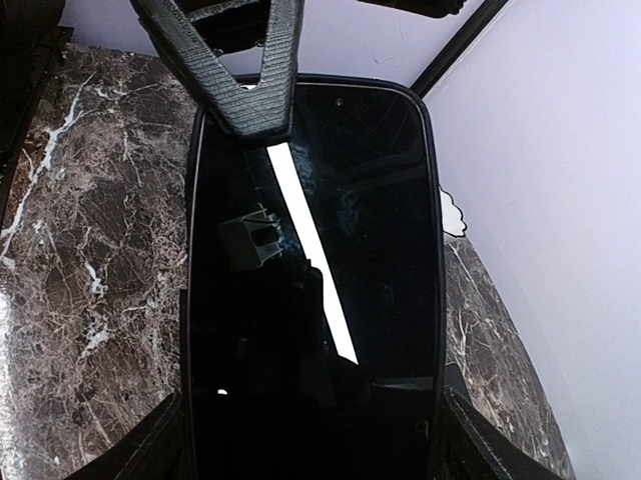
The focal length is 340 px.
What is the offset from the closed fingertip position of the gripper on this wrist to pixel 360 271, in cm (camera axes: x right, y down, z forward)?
(1.3, -4.3, 0.2)

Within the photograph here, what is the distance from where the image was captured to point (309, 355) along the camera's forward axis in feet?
0.300

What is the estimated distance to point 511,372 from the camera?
0.447 m

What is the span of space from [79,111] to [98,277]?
0.210 meters

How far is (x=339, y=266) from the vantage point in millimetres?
95

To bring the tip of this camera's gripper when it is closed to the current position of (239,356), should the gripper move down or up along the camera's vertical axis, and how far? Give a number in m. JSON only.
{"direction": "up", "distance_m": 0.020}

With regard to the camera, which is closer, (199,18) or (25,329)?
(199,18)

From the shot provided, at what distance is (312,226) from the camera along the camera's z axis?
96 millimetres

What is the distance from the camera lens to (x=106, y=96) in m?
0.338

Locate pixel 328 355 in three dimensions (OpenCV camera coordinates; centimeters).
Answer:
(0.5, 3.2, 9.2)

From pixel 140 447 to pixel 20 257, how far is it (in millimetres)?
221

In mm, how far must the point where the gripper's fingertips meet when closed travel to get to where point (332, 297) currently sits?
37

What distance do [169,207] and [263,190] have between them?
0.786 ft

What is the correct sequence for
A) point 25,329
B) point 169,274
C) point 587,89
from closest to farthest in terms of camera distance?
point 25,329 → point 169,274 → point 587,89

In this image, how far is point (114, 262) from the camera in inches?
9.51

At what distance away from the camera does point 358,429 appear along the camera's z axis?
0.293 feet

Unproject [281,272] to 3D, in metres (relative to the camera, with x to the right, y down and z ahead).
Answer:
(-0.008, 0.009, 0.094)

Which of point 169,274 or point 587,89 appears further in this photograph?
point 587,89

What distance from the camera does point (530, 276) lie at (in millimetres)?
552

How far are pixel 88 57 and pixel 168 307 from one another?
1.250 feet

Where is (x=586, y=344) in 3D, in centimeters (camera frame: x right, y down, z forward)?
(48.5, 18.2, 45.1)

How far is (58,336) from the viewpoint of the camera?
7.29 inches

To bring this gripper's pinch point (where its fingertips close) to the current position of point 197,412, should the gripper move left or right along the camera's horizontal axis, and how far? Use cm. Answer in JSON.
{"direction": "left", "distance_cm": 3.3}

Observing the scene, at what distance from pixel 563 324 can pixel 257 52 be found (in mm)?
727

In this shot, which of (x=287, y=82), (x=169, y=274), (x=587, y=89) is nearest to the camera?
(x=287, y=82)

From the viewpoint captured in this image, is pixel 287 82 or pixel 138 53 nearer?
pixel 287 82
